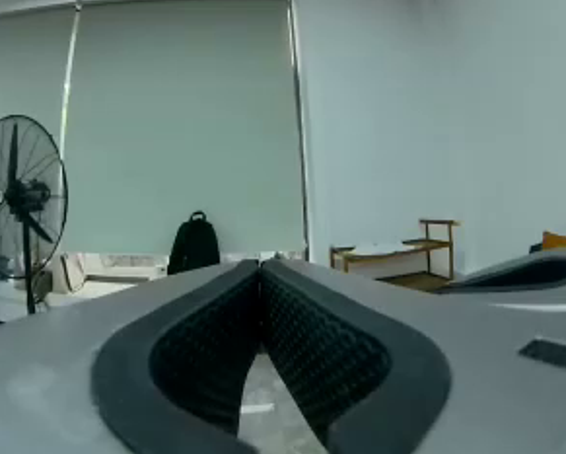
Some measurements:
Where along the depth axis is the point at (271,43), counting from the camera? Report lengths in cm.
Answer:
173.2 cm
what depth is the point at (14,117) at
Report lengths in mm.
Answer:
945 mm
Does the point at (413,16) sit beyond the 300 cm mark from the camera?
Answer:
no
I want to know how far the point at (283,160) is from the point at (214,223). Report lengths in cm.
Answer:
58.7 cm
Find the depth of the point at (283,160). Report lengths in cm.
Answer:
187.1 cm
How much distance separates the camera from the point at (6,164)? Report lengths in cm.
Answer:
99.0 cm
